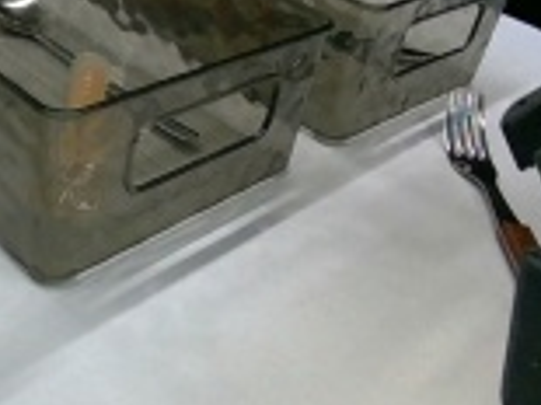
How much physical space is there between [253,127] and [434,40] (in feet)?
0.384

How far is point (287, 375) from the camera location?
270 millimetres

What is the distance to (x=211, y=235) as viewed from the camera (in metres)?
0.325

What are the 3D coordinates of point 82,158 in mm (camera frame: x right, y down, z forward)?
(-64, -15, 250)

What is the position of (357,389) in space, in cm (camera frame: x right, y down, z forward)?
(3.0, 6.7, 27.3)

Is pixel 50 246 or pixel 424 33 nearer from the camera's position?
pixel 50 246

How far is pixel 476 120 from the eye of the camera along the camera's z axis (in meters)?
0.430

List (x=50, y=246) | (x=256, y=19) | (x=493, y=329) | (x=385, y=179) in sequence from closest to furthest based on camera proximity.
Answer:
1. (x=50, y=246)
2. (x=493, y=329)
3. (x=256, y=19)
4. (x=385, y=179)

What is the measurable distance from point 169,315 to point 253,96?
4.89 inches

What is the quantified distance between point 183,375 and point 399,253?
12.6 cm

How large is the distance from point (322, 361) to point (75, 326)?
9.1 centimetres

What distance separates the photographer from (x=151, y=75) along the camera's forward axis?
0.421 meters

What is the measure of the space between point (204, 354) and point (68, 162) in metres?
0.084

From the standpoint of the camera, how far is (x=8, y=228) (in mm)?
277

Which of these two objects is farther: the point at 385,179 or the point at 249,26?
the point at 385,179

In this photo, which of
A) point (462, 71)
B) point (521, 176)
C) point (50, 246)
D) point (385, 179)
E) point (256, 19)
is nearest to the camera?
point (50, 246)

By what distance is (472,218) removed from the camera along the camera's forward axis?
37.8 cm

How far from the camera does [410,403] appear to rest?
0.273 metres

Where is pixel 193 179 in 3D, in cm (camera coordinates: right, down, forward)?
(-3.3, -0.9, 31.3)

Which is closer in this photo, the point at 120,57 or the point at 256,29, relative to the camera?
the point at 256,29

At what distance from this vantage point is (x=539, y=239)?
376mm

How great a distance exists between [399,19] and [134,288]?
0.621 feet

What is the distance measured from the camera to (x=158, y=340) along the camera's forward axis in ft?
0.883
